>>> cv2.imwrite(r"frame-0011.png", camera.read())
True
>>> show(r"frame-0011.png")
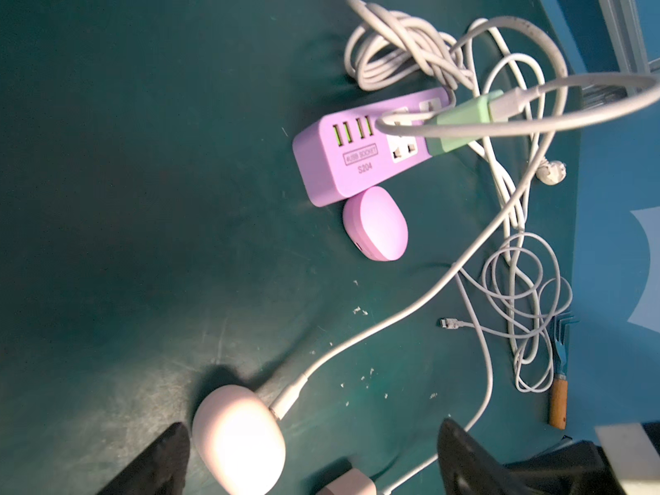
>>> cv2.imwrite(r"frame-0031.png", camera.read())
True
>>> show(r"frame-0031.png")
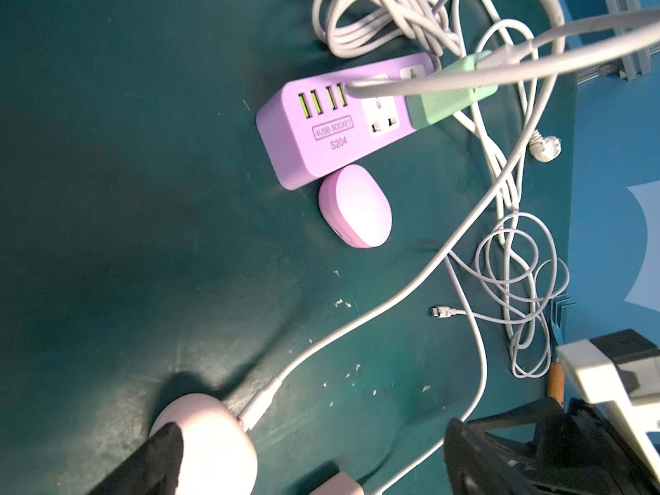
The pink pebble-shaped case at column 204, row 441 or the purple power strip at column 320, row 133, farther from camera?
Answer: purple power strip
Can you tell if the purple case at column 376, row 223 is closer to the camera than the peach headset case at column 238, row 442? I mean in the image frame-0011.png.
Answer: no
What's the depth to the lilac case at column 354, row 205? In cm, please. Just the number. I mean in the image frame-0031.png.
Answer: 18.7
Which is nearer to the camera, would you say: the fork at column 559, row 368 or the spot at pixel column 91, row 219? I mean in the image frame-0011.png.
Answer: spot at pixel column 91, row 219
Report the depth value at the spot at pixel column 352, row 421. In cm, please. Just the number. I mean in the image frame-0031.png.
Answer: 21.3
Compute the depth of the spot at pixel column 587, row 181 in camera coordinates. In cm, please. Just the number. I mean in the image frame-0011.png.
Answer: 64.8
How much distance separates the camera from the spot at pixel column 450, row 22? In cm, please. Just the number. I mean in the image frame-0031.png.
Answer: 31.2
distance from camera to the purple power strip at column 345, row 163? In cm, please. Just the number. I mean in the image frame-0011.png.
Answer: 18.3
